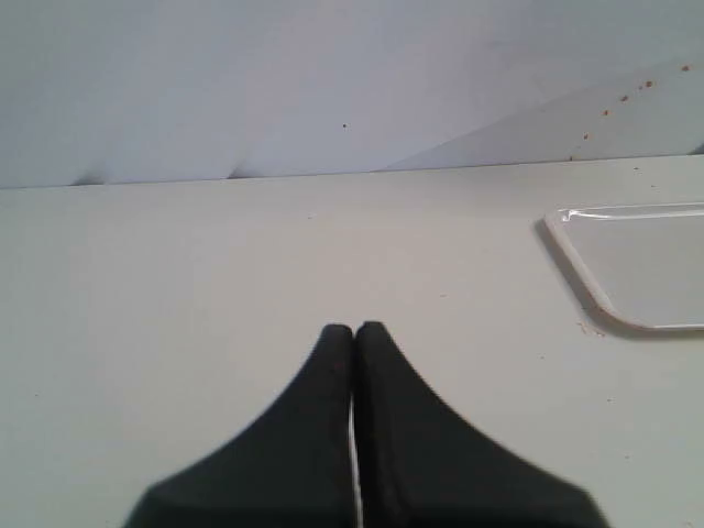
(1) What's the depth of point x=345, y=321 in this frame? A rough figure will do.
Solution: It's roughly 43 centimeters from the lens.
(2) How far into the scene is the tray seen at x=645, y=264, counting from the camera? A rough figure will do.
Solution: The depth is 48 centimeters.
(3) Point x=237, y=146: less than 100 centimeters from camera? Return a boolean.
Solution: true
(4) How far from the camera would you say point x=83, y=123 is? A rough figure will do.
Solution: About 63 centimeters from the camera.
(5) depth from camera for point x=336, y=116
A rough figure will do.
Solution: Maybe 63 centimeters.
